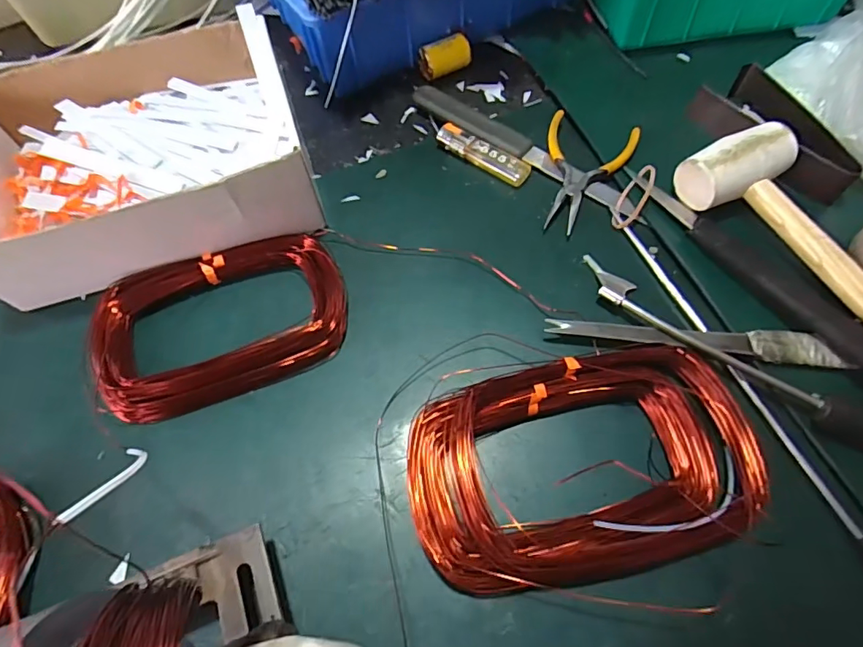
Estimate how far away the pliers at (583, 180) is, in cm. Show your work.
Edge pixels: (638, 126), (544, 230)
True size parallel to the image plane ≈ 11.5 cm
Apparent size = √((638 - 544)² + (230 - 126)²) = 140 px
Focal length ≈ 510 px
Distance = focal length · true size / apparent size = 510 · 11.5 / 140 = 41.9 cm
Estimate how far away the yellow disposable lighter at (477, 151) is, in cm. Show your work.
Edge pixels: (439, 129), (527, 179)
True size parallel to the image plane ≈ 8.6 cm
Apparent size = √((527 - 439)² + (179 - 129)²) = 101 px
Distance = focal length · true size / apparent size = 510 · 8.6 / 101 = 43.4 cm
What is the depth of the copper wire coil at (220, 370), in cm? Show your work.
Edge pixels: (90, 365), (346, 289)
True size parallel to the image plane ≈ 19.0 cm
Apparent size = √((346 - 90)² + (365 - 289)²) = 267 px
Distance = focal length · true size / apparent size = 510 · 19.0 / 267 = 36.3 cm
